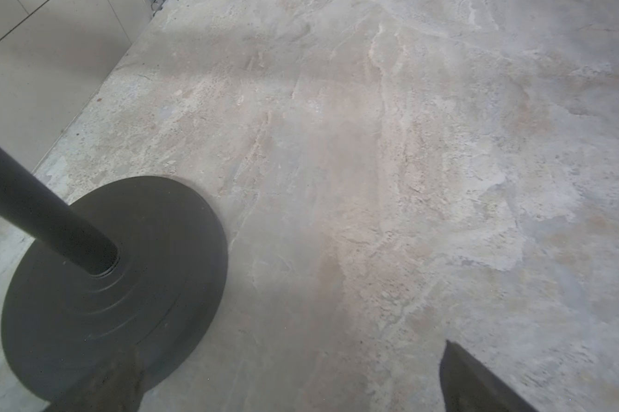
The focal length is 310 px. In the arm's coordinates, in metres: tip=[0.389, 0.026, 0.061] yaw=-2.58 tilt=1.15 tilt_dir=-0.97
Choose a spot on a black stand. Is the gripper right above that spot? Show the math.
Black stand: pixel (138, 236)
Spot straight below the gripper: (306, 376)
Gap right in the image ≈ -0.088 m
Gap up in the image ≈ 0.060 m
Image right, in the arm's axes = (cos(yaw), sin(yaw)) = (cos(-2.58), sin(-2.58)) = (-0.846, -0.533)
Image up, in the arm's axes = (-sin(yaw), cos(yaw)) = (0.533, -0.846)
Move = gap right · image right + gap up · image up = -0.088 · (-0.846, -0.533) + 0.060 · (0.533, -0.846) = (0.106, -0.004) m
New position = tip + move = (0.389, 0.026) + (0.106, -0.004) = (0.495, 0.022) m
Length of the move = √(0.106² + (-0.004)²) = 0.106 m
Lined up (within 0.02 m)? 0.106 ≥ 0.02, so no
